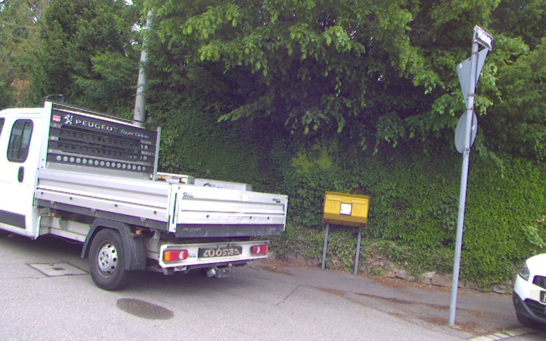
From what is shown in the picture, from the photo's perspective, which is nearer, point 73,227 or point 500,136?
point 73,227

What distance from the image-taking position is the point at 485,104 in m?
6.56

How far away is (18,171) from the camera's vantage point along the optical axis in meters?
6.96

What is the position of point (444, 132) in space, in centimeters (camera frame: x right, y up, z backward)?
(318, 67, -825)

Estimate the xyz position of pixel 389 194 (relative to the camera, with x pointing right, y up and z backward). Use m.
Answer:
(2.28, -0.46, -8.74)

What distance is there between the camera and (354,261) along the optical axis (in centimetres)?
890

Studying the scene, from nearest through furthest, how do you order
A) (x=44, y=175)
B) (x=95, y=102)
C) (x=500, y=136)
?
(x=44, y=175) < (x=500, y=136) < (x=95, y=102)

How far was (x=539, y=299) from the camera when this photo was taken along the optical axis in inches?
223

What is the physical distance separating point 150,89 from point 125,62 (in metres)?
0.78

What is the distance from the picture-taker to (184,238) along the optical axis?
500cm

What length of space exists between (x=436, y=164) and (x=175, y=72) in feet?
18.3

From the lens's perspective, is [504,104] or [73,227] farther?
[504,104]

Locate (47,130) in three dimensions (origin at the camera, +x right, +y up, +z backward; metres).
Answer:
(-3.13, 0.53, -6.59)

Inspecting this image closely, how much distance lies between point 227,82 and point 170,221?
15.6 ft

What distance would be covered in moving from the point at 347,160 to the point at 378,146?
67 cm

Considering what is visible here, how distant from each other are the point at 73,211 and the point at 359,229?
17.0 feet

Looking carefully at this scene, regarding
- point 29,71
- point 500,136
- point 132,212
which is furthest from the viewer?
point 29,71

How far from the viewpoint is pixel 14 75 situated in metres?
14.2

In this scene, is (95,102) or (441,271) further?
(95,102)

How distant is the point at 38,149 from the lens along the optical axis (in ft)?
21.9

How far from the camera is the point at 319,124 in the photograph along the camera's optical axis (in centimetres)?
827

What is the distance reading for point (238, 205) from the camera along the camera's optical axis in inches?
222

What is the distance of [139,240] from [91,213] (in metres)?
0.82
